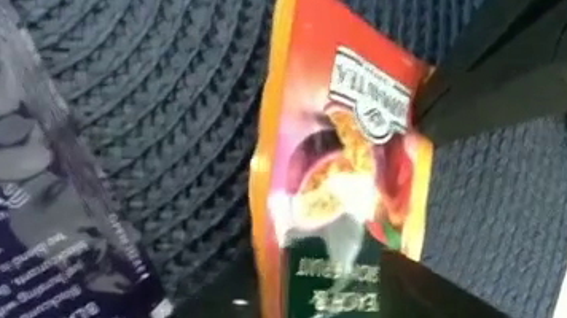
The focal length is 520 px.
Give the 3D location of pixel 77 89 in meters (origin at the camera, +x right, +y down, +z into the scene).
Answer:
(-0.039, -0.013, 0.095)

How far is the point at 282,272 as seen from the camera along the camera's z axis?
10.0cm

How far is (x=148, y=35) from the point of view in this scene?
0.340 feet

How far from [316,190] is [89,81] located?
1.95 inches

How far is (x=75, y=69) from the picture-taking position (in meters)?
0.10

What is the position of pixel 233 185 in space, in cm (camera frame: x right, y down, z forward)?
(-1.1, 0.6, 11.1)

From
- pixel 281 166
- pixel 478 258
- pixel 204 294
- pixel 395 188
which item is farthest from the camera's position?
pixel 478 258

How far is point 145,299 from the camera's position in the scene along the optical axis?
0.10 meters

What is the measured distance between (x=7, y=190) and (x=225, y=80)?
0.159ft

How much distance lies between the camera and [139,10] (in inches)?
4.05

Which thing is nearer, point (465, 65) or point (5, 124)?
point (5, 124)

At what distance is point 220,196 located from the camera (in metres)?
0.11

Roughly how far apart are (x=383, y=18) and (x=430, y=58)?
0.064 ft

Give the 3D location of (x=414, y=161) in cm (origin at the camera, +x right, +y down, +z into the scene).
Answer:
(3.4, 0.1, 13.6)

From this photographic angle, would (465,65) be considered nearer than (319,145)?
No

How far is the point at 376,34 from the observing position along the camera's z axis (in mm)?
131

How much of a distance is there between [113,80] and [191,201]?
0.094ft

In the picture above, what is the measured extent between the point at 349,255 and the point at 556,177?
9.9 cm

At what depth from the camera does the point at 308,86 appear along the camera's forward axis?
4.32 inches

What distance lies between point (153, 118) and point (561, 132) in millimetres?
139

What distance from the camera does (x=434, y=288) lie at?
8.5 centimetres

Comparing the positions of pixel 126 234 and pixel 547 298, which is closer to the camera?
pixel 126 234

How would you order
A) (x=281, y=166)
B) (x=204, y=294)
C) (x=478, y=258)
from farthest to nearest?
1. (x=478, y=258)
2. (x=281, y=166)
3. (x=204, y=294)
